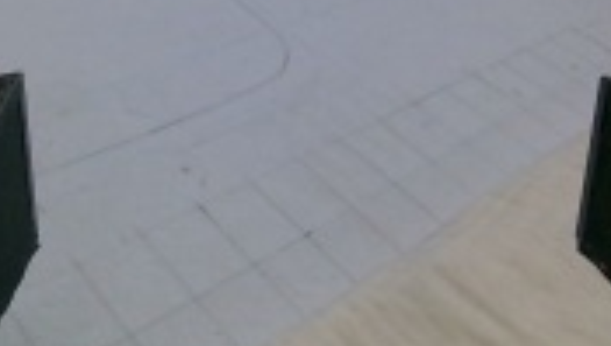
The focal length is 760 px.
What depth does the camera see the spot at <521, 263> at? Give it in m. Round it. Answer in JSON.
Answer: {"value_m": 0.20}
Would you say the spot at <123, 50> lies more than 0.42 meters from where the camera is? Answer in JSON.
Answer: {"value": false}
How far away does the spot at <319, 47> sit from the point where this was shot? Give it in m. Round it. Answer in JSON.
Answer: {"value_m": 0.29}
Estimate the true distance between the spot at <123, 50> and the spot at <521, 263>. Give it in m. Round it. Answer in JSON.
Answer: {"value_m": 0.15}
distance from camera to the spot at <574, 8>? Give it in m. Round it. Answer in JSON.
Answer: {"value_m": 0.37}
